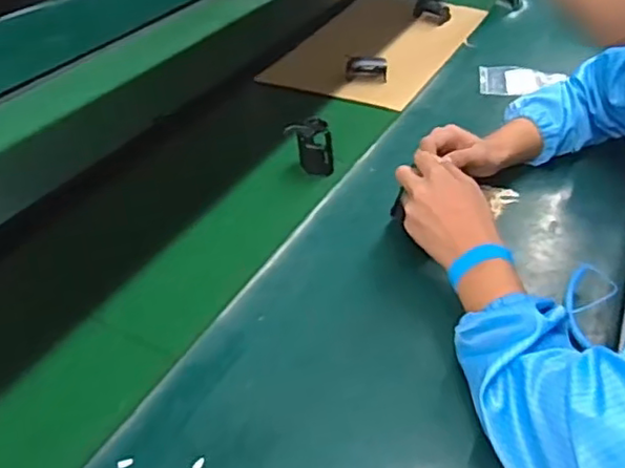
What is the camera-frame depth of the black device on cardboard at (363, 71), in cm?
115.0
